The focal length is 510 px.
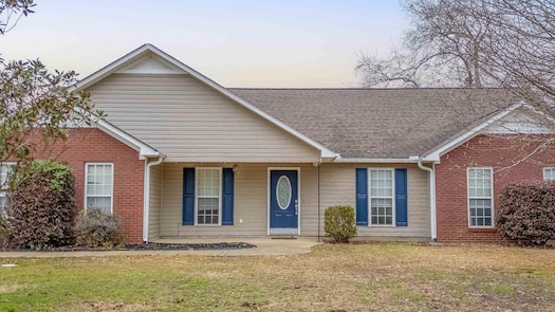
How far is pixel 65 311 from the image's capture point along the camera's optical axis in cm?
654

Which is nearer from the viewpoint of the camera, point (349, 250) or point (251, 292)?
point (251, 292)

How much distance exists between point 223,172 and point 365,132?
4971 mm

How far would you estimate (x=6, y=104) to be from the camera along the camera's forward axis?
6188 mm

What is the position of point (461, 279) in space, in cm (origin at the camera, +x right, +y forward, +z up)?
(326, 893, -219)

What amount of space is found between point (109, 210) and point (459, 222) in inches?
410

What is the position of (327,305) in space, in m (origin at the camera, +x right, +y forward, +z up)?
(0.68, 6.89, -2.03)

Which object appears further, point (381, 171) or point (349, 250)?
point (381, 171)

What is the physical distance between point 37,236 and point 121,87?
5080mm

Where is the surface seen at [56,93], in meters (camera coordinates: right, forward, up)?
(-2.85, 6.67, 0.80)

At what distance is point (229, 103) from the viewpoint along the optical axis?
50.8 feet

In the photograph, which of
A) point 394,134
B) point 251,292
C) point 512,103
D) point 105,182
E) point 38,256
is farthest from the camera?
point 394,134

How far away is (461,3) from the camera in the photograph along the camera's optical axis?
5678 millimetres

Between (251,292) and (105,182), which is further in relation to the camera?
(105,182)

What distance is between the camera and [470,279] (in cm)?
894

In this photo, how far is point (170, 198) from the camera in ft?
53.5

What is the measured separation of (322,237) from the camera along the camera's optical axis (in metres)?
16.1

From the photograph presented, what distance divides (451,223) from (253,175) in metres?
6.42

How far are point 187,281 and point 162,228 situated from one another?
7.96 m

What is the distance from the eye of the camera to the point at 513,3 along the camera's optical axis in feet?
17.5

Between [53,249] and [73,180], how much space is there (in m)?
1.89

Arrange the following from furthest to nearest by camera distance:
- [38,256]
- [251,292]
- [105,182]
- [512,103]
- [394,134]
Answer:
[394,134] > [105,182] > [38,256] > [251,292] > [512,103]

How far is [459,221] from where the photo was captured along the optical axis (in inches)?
614
